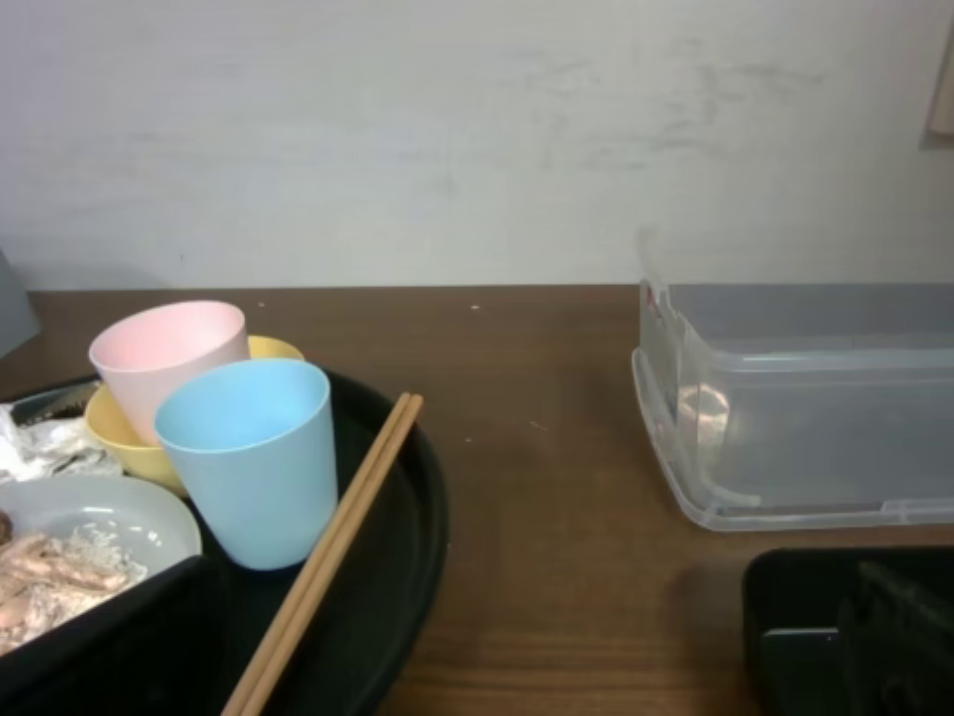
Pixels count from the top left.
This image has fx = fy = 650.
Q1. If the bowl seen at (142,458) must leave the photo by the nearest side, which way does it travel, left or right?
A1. left

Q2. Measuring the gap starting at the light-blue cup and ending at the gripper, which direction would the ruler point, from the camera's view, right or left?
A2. right

